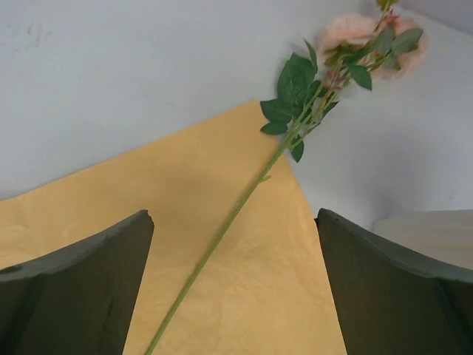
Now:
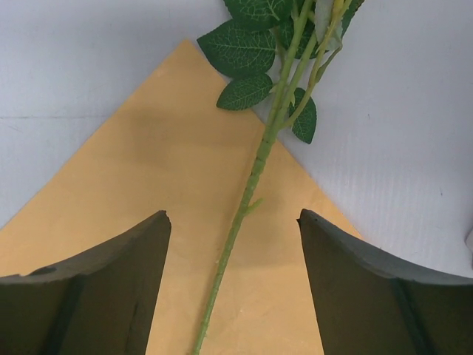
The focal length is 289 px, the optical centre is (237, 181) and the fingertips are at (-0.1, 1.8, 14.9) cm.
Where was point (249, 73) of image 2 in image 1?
[278, 121]
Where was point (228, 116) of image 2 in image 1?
[263, 136]
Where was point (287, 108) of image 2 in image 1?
[292, 139]
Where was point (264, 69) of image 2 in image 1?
[285, 122]
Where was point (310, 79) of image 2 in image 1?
[304, 132]
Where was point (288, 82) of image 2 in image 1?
[294, 129]
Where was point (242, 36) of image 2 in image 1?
[280, 106]
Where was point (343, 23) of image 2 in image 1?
[323, 113]
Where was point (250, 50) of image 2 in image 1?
[281, 113]
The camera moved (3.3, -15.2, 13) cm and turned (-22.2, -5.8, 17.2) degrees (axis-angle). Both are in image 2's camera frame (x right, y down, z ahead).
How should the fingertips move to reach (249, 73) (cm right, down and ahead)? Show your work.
In image 1: (278, 121)
Lens distortion: small
Without the rotation = (278, 121) rotated by (22.2, 5.8, -17.2) degrees = (276, -32)
Parallax in y = -32 - 73 = -105 px
Pixels from centre = -32 - 181 = -213 px
Depth = (focal length * move down - pixels from centre * move ahead) / parallax = (289 * (-15.2) - (-213) * 13) / (-105) = (-4392.8 - (-2769)) / (-105) = -1623.8 / (-105) = 15.5 cm
Right of the camera = (x - centre x) * depth / focal length = (249 - 237) * 15.5 / 289 = 0.6 cm
Down from the camera = (y - centre y) * depth / focal length = (73 - 181) * 15.5 / 289 = -5.8 cm
Offset = (right, down, depth) - fingertips = (0.6, -5.8, 15.5) - (-0.1, 1.8, 14.9) = (0.7, -7.6, 0.6) cm
Between the fingers? no
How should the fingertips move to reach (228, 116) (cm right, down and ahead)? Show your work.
In image 1: (263, 136)
Lens distortion: small
Without the rotation = (263, 136) rotated by (22.2, 5.8, -17.2) degrees = (263, -5)
Parallax in y = -5 - 116 = -121 px
Pixels from centre = -5 - 181 = -186 px
Depth = (focal length * move down - pixels from centre * move ahead) / parallax = (289 * (-15.2) - (-186) * 13) / (-121) = (-4392.8 - (-2418)) / (-121) = -1974.8 / (-121) = 16.3 cm
Right of the camera = (x - centre x) * depth / focal length = (228 - 237) * 16.3 / 289 = -0.5 cm
Down from the camera = (y - centre y) * depth / focal length = (116 - 181) * 16.3 / 289 = -3.7 cm
Offset = (right, down, depth) - fingertips = (-0.5, -3.7, 16.3) - (-0.1, 1.8, 14.9) = (-0.4, -5.5, 1.4) cm
Between the fingers? no
